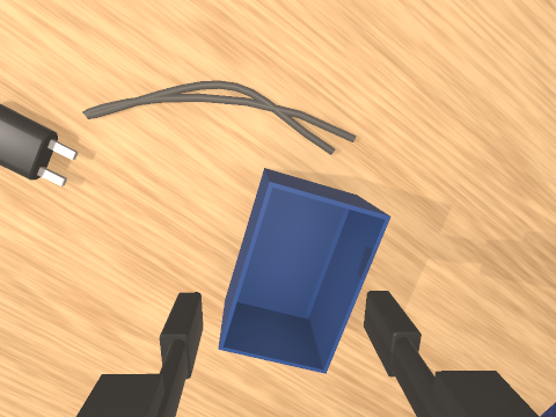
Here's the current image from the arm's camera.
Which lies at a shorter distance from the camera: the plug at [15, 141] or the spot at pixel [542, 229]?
plug at [15, 141]
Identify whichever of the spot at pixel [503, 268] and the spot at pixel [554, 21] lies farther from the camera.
spot at pixel [503, 268]
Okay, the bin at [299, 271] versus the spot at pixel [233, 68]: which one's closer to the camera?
spot at pixel [233, 68]
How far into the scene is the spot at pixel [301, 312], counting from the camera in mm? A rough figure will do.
273
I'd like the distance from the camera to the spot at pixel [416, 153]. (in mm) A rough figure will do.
250
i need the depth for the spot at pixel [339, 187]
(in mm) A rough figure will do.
251
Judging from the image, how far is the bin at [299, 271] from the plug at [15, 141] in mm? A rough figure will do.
227
